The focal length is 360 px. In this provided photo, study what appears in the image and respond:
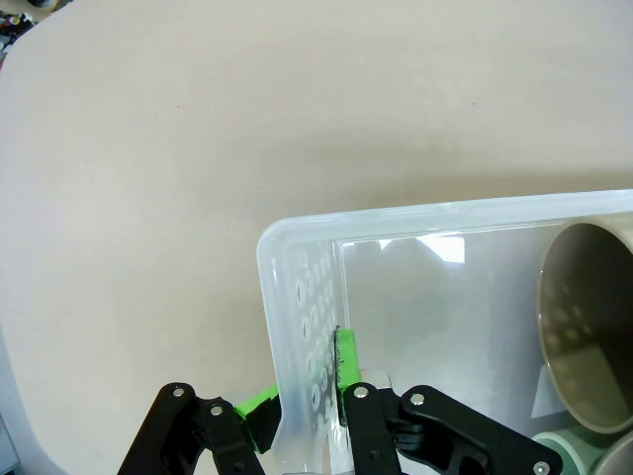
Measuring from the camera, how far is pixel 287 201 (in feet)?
0.69

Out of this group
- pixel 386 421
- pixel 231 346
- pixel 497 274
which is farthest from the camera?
pixel 231 346

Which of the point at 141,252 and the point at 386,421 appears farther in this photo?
the point at 141,252

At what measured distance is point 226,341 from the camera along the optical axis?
0.22m

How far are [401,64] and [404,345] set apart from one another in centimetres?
16.4

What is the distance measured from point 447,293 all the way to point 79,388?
0.31m

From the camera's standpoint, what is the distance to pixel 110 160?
0.748 ft

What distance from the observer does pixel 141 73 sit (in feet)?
0.72

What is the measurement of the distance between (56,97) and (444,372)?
35.8 cm

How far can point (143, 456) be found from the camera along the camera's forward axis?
7.9 cm

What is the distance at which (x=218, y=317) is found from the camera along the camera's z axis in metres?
0.22

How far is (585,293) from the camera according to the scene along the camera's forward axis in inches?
6.67

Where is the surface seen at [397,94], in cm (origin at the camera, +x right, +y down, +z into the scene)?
(5.1, -8.8, 19.2)

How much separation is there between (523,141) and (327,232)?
15.3cm

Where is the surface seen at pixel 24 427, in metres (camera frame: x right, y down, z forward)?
(-0.340, 0.217, 0.289)

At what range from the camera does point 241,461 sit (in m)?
0.08

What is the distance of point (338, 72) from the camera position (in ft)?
0.65

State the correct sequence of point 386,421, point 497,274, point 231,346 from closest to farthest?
point 386,421
point 497,274
point 231,346

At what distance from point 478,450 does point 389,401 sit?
0.104ft

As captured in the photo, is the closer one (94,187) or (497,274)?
(497,274)

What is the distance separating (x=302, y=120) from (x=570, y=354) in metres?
0.22

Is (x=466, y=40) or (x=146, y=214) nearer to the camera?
(x=466, y=40)

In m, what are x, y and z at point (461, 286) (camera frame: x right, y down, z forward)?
(0.084, 0.023, 0.184)
